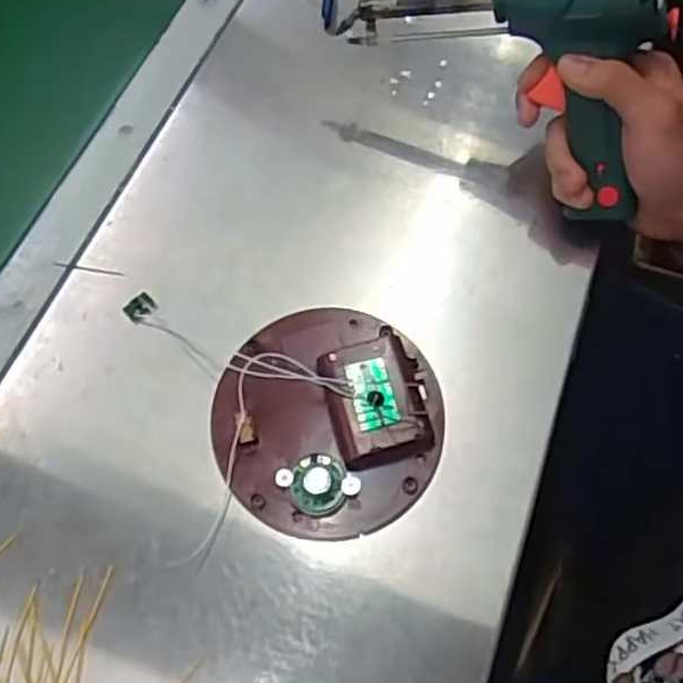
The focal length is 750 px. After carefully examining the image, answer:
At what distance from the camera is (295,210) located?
477 millimetres

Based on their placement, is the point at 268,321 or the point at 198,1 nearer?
the point at 268,321

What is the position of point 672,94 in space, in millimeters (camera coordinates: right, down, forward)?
(179, -134, 395)

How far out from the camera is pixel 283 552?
1.279 feet

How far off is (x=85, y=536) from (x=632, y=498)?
0.337 meters

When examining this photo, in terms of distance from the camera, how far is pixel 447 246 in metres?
0.455

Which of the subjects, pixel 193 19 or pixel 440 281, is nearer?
pixel 440 281

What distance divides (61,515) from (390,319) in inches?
8.04

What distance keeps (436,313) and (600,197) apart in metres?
0.117

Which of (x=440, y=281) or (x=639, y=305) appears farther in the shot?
(x=639, y=305)

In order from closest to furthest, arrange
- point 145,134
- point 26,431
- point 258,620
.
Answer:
point 258,620 → point 26,431 → point 145,134

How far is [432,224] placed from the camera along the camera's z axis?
18.17 inches

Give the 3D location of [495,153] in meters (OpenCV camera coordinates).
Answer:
(0.117, -0.143, 0.558)

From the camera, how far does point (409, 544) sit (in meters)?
0.389

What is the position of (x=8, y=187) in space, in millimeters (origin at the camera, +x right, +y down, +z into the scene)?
(-391, -181, 865)

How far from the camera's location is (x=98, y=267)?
18.31 inches

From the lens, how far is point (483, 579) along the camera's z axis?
1.259 feet

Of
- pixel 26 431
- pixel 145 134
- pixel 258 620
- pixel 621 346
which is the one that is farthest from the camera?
pixel 621 346

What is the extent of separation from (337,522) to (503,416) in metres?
0.104

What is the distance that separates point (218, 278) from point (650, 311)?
0.353 m

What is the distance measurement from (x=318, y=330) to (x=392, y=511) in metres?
0.106

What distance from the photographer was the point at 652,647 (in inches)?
16.82

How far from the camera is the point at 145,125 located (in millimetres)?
511
